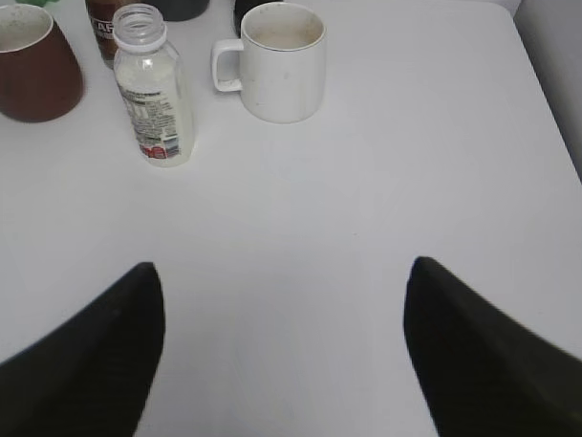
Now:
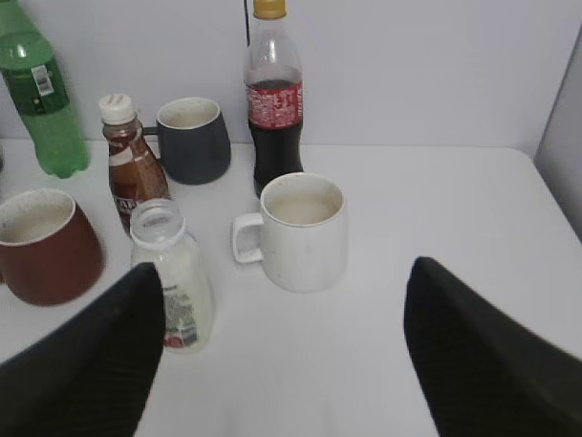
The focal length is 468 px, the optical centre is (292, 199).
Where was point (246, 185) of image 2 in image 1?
[225, 23]
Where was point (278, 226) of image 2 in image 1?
[258, 50]
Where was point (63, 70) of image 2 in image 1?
out of view
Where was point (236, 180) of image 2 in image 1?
[216, 18]
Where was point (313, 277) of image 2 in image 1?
[290, 107]
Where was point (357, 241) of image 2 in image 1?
[334, 81]
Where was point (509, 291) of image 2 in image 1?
[471, 128]
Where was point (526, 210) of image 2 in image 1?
[498, 60]
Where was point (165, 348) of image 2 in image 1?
[150, 161]
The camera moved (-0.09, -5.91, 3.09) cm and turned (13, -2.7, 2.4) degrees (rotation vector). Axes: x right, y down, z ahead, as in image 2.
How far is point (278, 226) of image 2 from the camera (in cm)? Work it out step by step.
Match in image 1: (258, 50)
Lens distortion: small
Without the rotation = (258, 50) rotated by (-13, 2.7, -2.4) degrees = (277, 162)
Disparity in y = 162 - 226 = -64 px
Pixels from centre = 162 - 199 = -37 px
Depth = (focal length × move down - pixels from centre × move ahead) / disparity = (468 × (-5.91) - (-37) × 3.09) / (-64) = (-2765.88 - (-114.33)) / (-64) = -2651.55 / (-64) = 41.4 cm
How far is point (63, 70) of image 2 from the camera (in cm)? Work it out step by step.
Match in image 1: out of view, so can't triangulate
Estimated depth ≈ 62.5 cm
